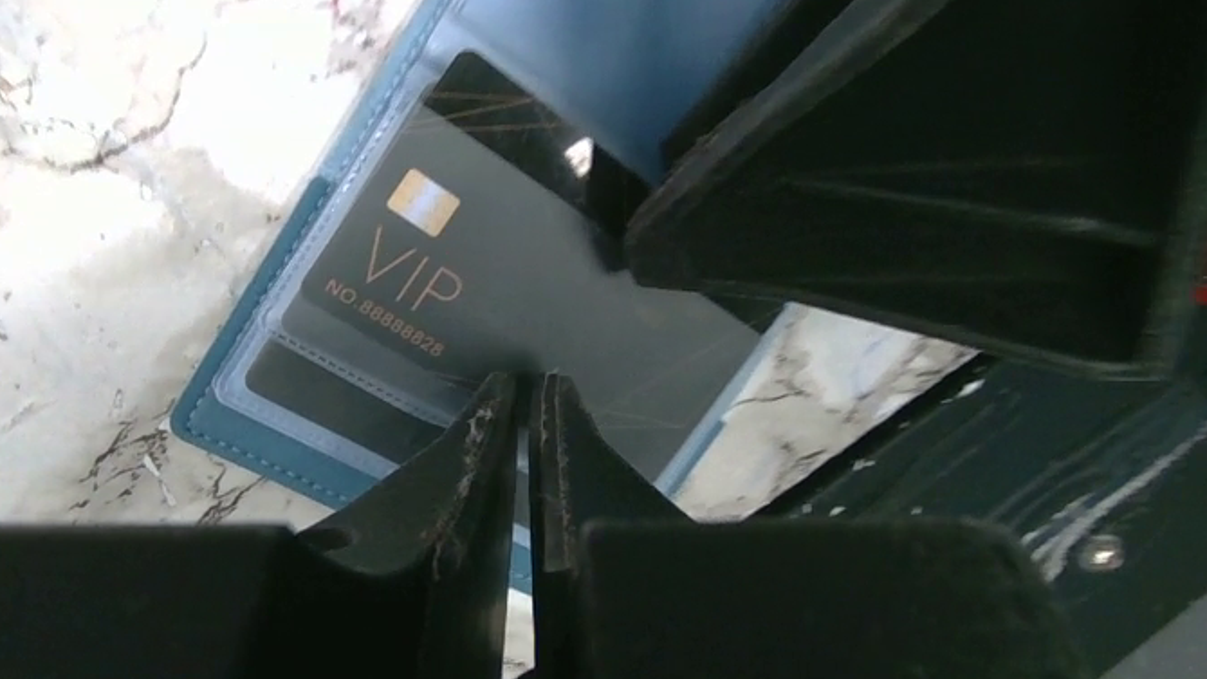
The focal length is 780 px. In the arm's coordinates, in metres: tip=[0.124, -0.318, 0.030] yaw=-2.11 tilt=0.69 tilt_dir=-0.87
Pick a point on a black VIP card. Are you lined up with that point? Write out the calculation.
Black VIP card: pixel (518, 275)
Where the gripper would land if lowered straight down: (513, 366)
Error right in the image ≈ 0.003 m
Error up in the image ≈ 0.019 m
Image right, in the arm's axes = (cos(yaw), sin(yaw)) = (cos(-2.11), sin(-2.11)) = (-0.513, -0.858)
Image up, in the arm's axes = (-sin(yaw), cos(yaw)) = (0.858, -0.513)
Move = error right × image right + error up × image up = 0.003 × (-0.513, -0.858) + 0.019 × (0.858, -0.513) = (0.015, -0.012) m
Goal = tip + move = (0.124, -0.318) + (0.015, -0.012) = (0.139, -0.330) m
Length of the move = √(0.015² + (-0.012)²) = 0.019 m
Lined up (within 0.02 m)? 0.019 < 0.02, so yes
